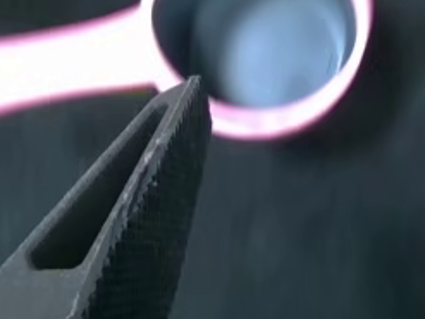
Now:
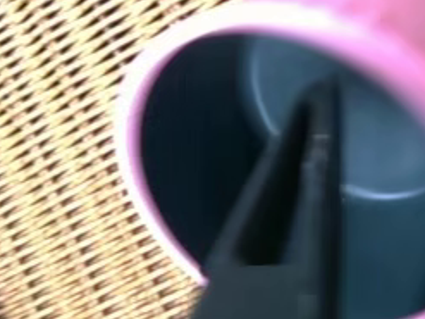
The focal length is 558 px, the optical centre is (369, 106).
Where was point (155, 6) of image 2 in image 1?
out of view
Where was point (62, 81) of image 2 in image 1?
out of view
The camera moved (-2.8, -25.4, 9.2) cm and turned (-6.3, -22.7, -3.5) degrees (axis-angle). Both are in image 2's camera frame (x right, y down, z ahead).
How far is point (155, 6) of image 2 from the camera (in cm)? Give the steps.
Match in image 1: out of view, so can't triangulate
Depth by eye ≈ 20.7 cm
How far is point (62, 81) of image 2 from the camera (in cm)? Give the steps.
Match in image 1: out of view, so can't triangulate
Depth by eye ≈ 21.6 cm
